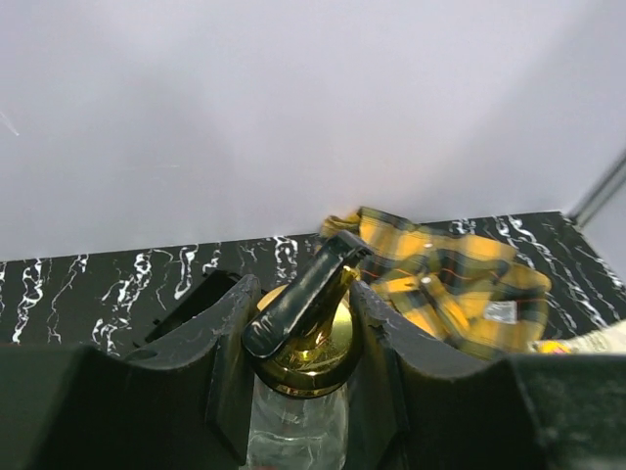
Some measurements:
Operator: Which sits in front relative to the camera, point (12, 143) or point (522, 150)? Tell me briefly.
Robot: point (12, 143)
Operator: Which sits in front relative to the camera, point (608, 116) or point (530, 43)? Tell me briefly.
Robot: point (530, 43)
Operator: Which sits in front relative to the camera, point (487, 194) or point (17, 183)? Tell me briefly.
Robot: point (17, 183)
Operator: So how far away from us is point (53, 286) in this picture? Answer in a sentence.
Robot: It's roughly 0.578m from the lens.
